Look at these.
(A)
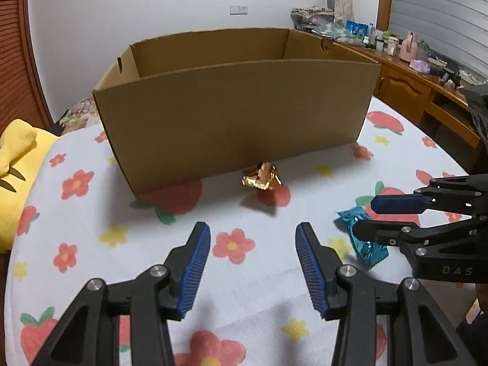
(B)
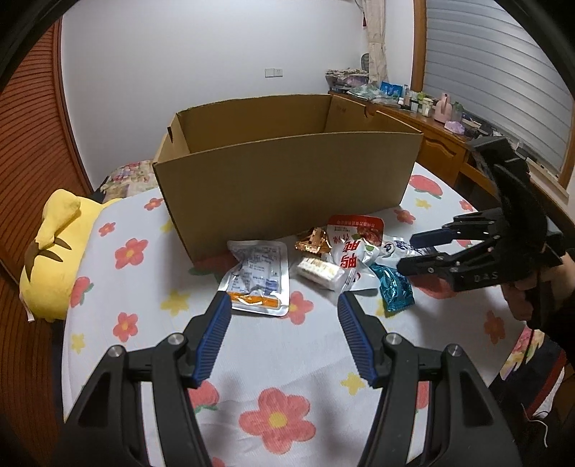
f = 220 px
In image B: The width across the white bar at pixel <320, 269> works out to 1 in.
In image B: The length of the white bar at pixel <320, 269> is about 2 in.
